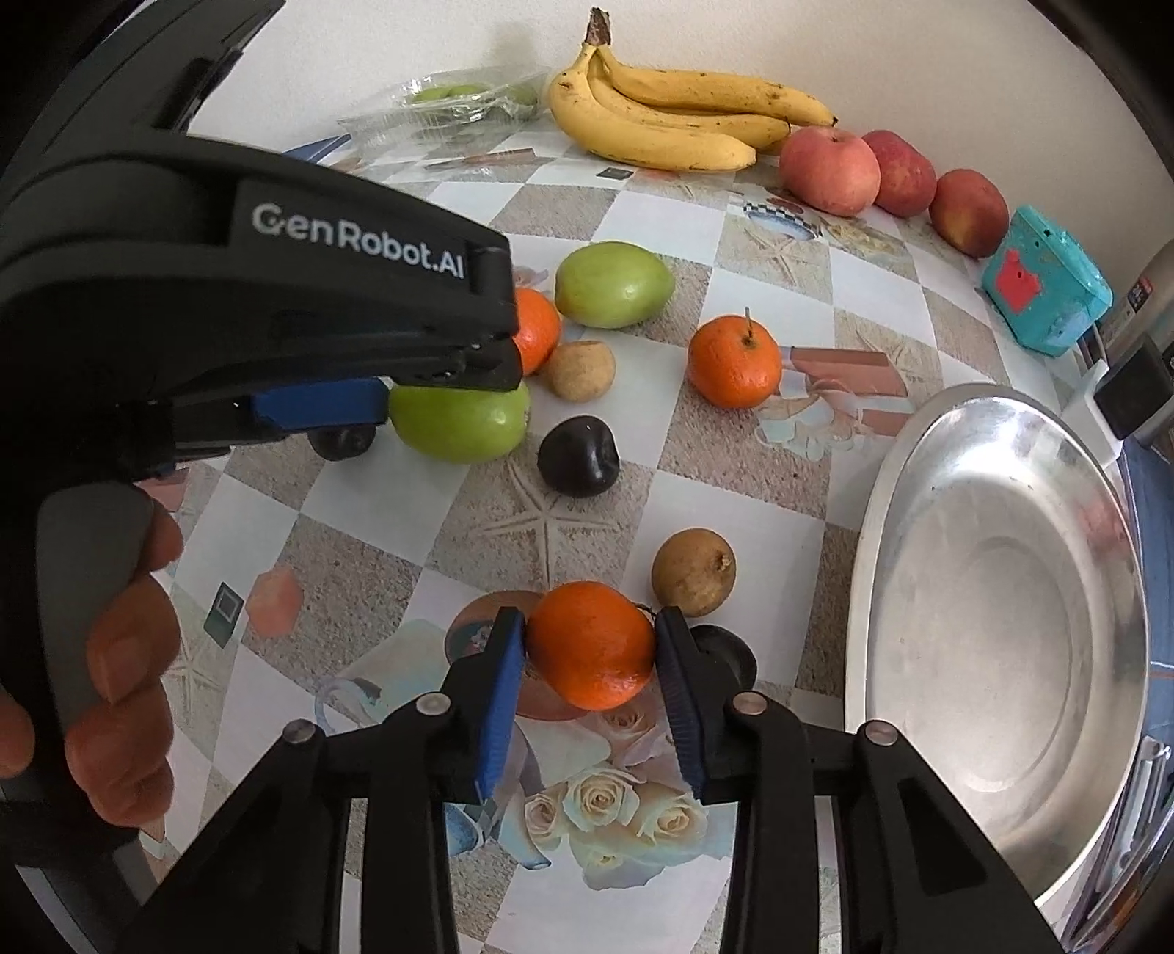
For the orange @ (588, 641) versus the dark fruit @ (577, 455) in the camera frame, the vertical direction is down.
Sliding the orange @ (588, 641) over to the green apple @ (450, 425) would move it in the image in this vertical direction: up.
